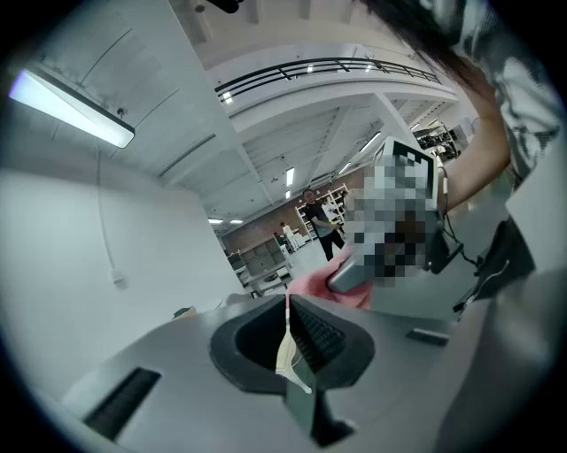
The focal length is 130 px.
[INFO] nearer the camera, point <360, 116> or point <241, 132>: point <241, 132>
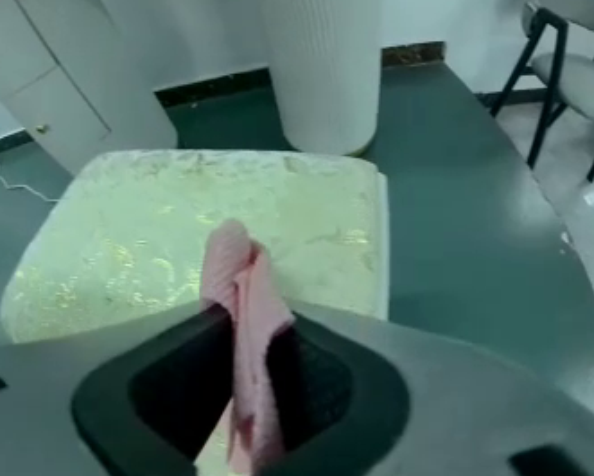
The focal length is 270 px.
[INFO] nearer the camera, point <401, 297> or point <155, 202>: point <155, 202>
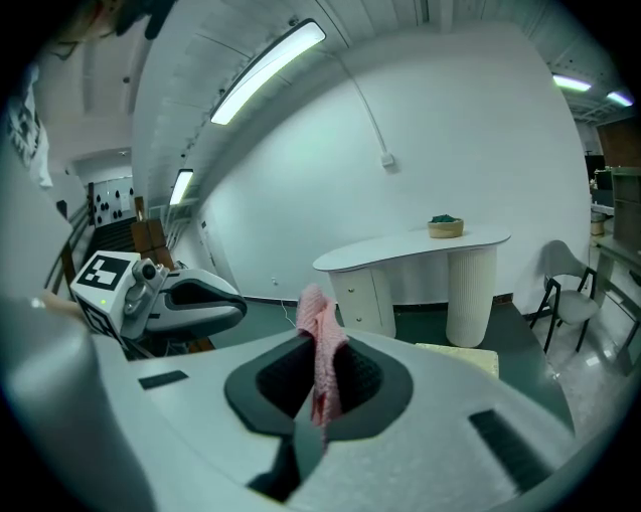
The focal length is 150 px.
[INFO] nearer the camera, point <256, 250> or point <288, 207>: point <288, 207>
